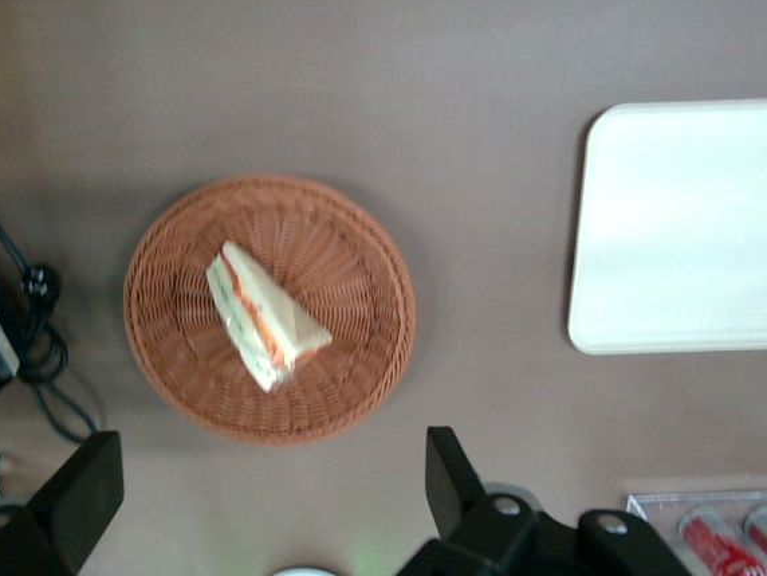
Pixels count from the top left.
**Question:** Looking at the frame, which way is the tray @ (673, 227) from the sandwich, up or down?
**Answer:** Up.

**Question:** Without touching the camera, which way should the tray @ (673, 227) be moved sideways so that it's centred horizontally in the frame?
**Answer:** Left.

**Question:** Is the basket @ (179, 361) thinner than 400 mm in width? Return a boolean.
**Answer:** True

